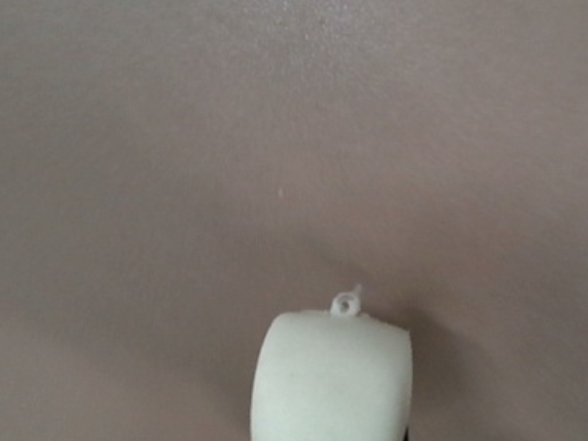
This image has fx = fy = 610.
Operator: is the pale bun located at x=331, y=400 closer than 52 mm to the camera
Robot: No
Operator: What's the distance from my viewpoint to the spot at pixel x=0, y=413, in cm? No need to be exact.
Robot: About 22 cm
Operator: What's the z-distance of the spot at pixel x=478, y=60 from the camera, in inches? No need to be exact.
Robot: About 6 in
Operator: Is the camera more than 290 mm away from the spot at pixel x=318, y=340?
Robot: No
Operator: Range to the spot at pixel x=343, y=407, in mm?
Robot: About 125 mm
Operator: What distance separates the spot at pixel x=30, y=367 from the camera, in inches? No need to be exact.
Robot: About 8 in
